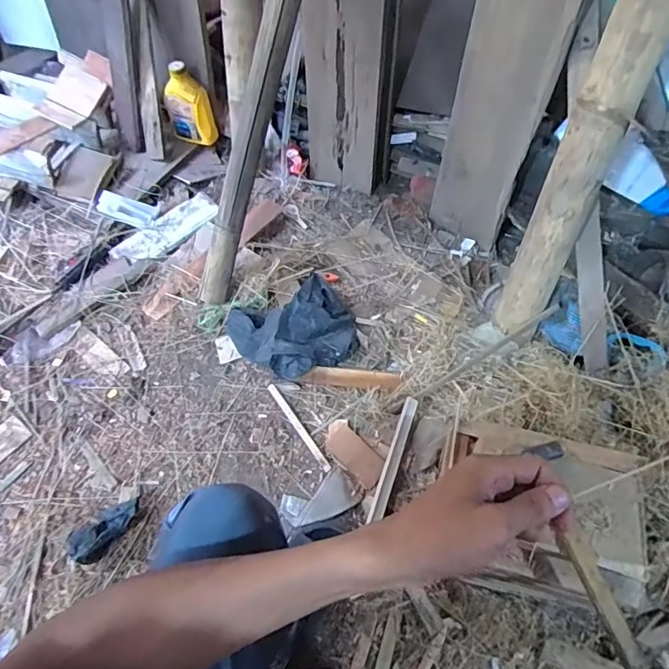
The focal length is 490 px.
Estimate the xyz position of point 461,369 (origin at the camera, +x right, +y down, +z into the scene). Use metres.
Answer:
(0.238, 0.066, 0.913)

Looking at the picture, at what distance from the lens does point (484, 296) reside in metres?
1.053

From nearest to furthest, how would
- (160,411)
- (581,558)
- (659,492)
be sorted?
(581,558) < (659,492) < (160,411)

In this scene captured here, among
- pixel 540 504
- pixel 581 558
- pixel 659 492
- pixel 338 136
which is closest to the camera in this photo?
pixel 540 504

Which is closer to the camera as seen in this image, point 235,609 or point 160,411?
point 235,609

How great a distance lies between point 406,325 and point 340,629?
0.562m

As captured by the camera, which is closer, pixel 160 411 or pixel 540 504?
pixel 540 504

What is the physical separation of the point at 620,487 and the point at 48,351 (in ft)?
3.483

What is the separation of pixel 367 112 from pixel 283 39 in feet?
0.933

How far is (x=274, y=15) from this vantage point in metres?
0.856

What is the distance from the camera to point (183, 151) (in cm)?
131.5

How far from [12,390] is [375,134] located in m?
0.957

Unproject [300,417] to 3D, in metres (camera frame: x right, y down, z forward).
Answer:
(-0.065, 0.156, 0.918)

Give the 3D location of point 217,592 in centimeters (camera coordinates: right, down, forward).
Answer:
(-7.3, 16.2, 30.5)

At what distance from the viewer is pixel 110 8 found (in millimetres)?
1127

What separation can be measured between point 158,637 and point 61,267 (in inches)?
42.02

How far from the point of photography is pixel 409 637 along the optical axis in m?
0.733

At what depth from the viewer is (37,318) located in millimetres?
1048

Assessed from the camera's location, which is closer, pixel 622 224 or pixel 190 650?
pixel 190 650

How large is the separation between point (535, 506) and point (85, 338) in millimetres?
999

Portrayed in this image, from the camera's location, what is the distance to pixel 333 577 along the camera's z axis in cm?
28.9

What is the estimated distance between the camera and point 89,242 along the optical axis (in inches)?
46.67

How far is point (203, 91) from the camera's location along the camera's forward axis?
4.035 ft
